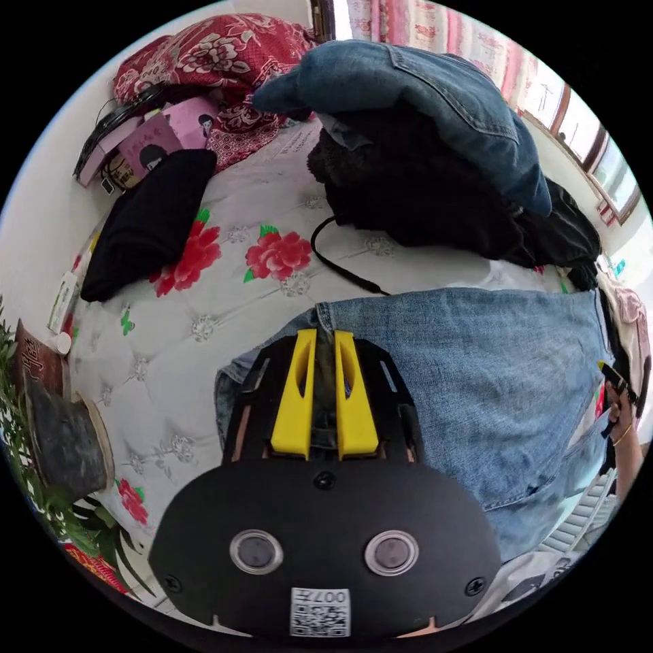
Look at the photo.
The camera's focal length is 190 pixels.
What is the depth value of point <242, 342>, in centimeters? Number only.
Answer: 19.0
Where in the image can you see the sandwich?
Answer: Not in view.
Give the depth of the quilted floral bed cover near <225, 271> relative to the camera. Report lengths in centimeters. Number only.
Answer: 21.5
